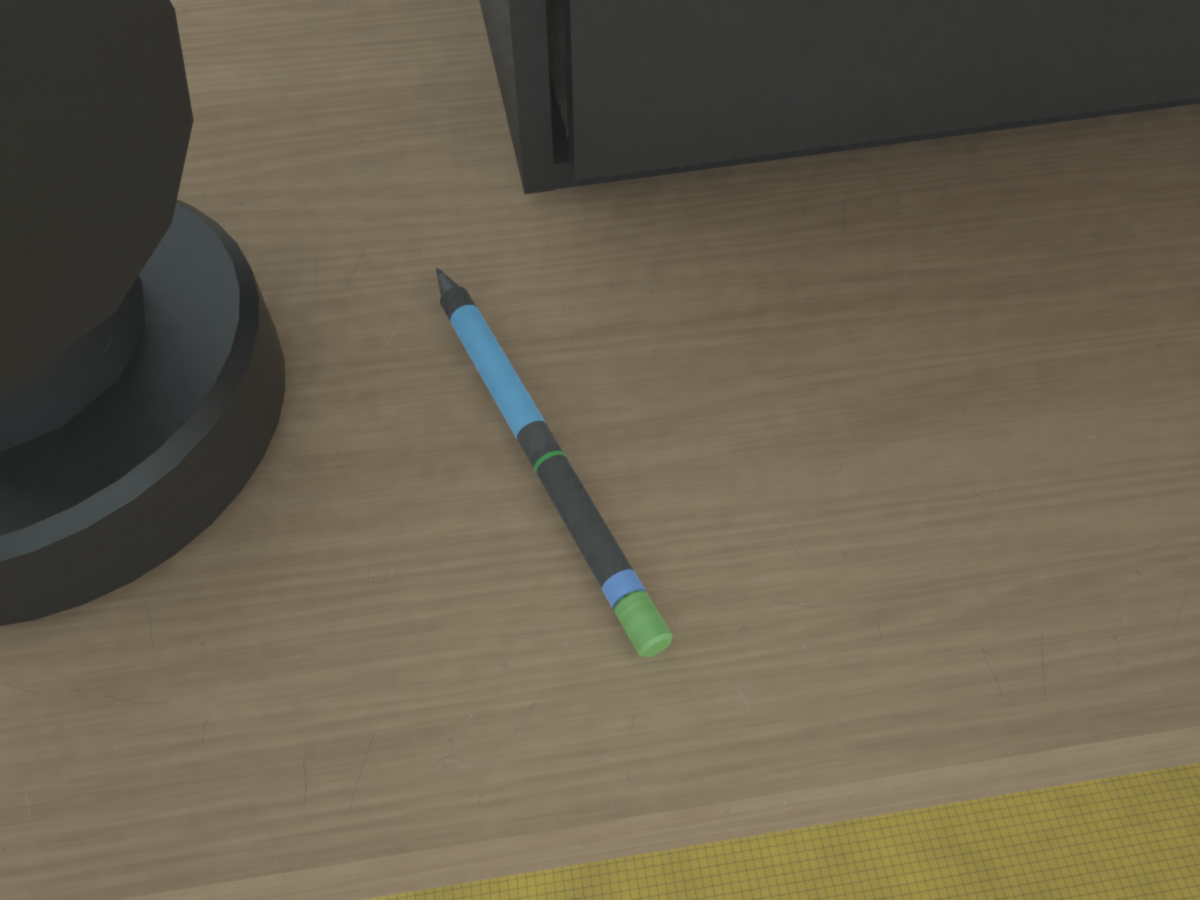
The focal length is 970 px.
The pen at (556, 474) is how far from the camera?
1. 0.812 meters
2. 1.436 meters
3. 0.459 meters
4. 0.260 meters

4

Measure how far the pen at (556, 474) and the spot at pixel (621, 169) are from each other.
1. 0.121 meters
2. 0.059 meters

1

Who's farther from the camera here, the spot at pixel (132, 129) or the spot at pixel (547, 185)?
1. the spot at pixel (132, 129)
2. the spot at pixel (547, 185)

2

